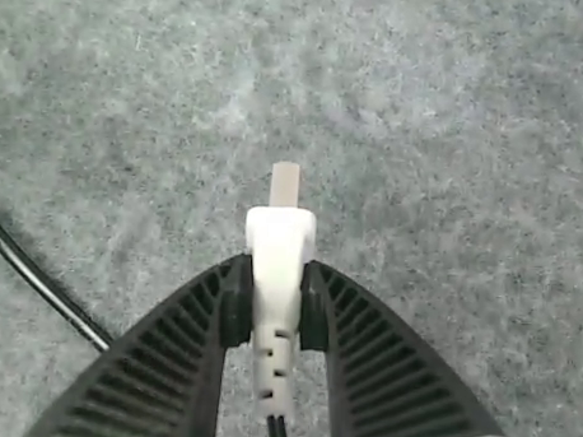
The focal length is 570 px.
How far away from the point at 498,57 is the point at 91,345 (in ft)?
0.555

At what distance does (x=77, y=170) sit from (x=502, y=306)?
148 millimetres

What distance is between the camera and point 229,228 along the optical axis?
190 millimetres

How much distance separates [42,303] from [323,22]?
0.131m

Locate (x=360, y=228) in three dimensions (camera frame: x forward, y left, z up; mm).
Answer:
(193, -23, -3)

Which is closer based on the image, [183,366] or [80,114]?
[183,366]

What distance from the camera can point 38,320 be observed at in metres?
0.184

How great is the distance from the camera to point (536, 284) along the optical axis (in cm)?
19.6

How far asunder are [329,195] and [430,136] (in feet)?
0.138

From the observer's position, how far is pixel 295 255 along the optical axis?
13.4 centimetres

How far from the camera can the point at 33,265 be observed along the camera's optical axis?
183 millimetres

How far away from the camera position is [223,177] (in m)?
0.191

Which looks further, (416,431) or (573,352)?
(573,352)

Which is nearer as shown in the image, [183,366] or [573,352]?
[183,366]

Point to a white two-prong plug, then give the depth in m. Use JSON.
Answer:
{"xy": [279, 241], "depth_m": 0.135}

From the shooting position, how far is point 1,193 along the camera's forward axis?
18.6 cm

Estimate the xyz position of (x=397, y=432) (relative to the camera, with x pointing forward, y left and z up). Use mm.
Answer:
(82, -15, -30)

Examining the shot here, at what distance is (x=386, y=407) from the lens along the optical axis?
87 millimetres
